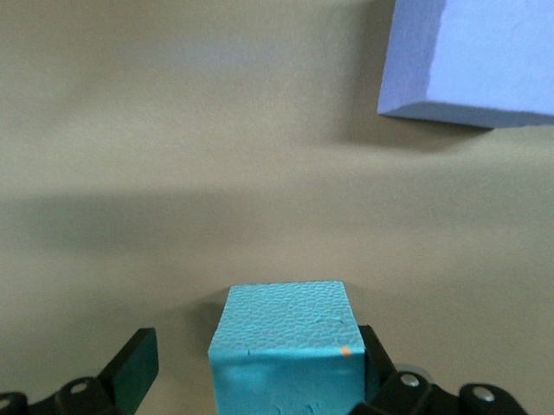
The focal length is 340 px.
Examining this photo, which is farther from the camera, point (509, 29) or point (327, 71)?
point (327, 71)

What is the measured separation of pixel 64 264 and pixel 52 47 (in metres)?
0.110

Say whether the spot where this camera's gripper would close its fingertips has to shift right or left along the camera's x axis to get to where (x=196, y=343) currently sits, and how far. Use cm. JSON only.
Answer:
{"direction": "left", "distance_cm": 3.5}

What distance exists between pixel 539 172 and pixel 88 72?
0.228 metres

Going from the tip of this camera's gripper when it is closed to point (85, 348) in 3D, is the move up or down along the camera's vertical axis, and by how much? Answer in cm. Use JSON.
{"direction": "down", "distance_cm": 2.0}

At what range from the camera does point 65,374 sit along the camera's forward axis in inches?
7.56

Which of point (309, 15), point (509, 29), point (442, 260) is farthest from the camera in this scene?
point (442, 260)

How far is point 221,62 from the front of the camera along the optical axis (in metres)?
0.159

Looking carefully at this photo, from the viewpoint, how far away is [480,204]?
0.170 meters

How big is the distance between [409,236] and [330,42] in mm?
104

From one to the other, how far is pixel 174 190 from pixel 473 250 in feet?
0.520

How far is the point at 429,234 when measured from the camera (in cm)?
17.3

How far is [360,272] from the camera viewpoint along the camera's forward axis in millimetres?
178

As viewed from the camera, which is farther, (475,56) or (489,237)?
(489,237)

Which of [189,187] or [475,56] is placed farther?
[189,187]

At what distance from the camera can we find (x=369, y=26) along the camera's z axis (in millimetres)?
155

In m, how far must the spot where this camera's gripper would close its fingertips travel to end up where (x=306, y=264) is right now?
0.042

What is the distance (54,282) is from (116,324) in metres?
0.040

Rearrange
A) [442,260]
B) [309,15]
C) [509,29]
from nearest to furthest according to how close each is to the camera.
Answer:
[509,29]
[309,15]
[442,260]

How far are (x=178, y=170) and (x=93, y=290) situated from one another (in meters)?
0.083

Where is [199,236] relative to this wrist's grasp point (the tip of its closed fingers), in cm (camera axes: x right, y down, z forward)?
(-3.1, -4.5, 1.2)

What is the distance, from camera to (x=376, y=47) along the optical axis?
0.157 m

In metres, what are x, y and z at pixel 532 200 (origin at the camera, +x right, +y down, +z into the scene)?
(0.129, -0.004, 0.169)

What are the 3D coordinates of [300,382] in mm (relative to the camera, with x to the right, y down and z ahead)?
(8, 64, 122)

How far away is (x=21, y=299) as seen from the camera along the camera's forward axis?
0.184 metres

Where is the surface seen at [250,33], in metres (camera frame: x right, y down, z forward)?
(-0.013, -0.083, 0.157)

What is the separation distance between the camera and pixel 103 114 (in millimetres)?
165
